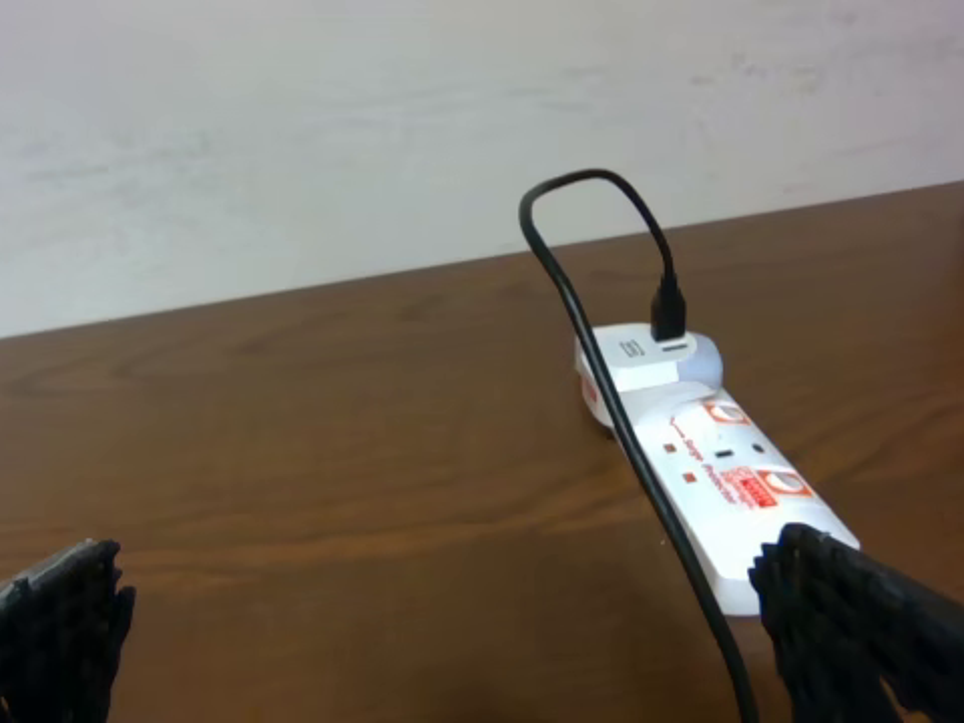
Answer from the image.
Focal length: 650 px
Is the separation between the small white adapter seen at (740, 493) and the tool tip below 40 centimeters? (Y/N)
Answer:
Y
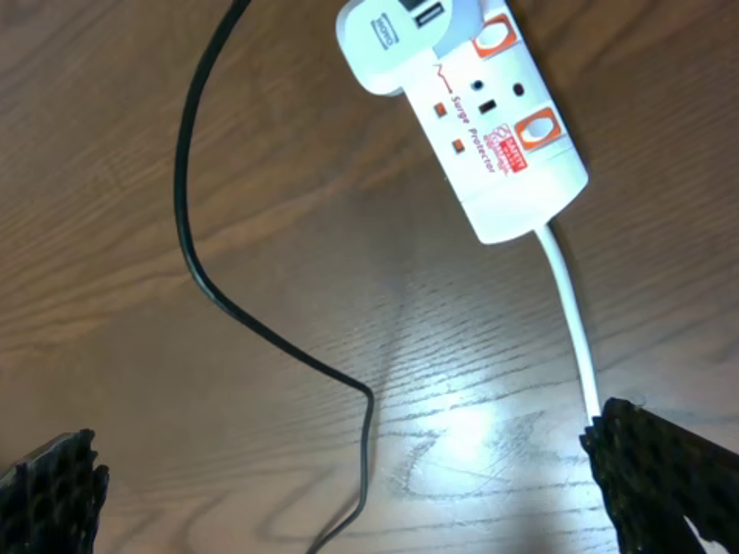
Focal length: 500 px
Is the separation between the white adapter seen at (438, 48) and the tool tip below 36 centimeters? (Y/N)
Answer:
Y
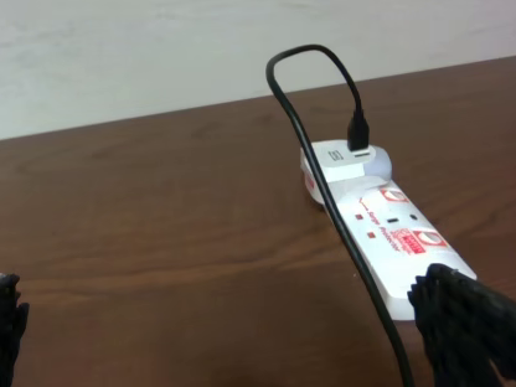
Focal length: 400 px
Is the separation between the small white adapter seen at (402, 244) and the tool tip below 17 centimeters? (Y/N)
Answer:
N
